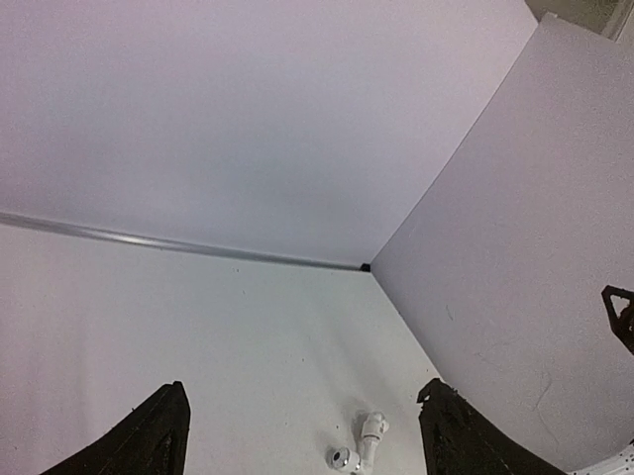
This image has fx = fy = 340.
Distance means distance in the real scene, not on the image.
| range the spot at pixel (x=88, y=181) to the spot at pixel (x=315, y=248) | 23.7in |
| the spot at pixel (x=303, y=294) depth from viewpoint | 29.2in |
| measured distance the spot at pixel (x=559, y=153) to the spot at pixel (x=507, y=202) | 7.3in |
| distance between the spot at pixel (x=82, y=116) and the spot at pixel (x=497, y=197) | 36.5in |
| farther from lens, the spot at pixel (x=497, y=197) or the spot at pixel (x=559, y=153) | the spot at pixel (x=497, y=197) |
